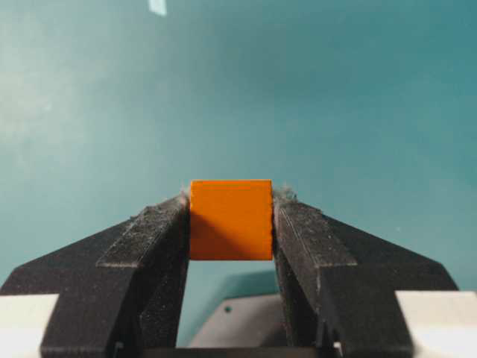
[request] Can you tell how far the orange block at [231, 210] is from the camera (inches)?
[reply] 5.5 inches
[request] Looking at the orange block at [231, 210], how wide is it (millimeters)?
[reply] 23 millimeters
